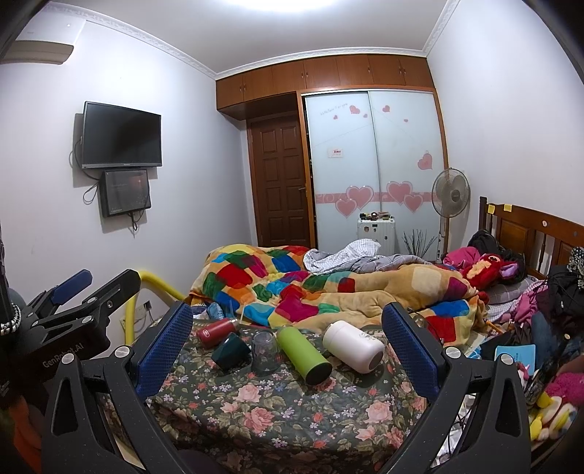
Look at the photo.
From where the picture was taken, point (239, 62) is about 2.01 meters away.
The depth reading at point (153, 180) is 1.54 meters.
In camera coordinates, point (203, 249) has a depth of 2.24 meters.
